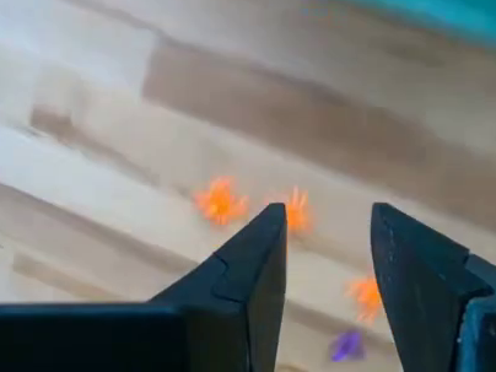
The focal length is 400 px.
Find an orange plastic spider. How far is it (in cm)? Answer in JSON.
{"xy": [219, 204], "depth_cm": 25.0}
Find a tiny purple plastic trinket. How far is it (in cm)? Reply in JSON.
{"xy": [346, 348], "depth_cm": 26.1}
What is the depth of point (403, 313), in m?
0.082
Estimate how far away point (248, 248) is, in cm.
7.7
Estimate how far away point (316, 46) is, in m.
0.227
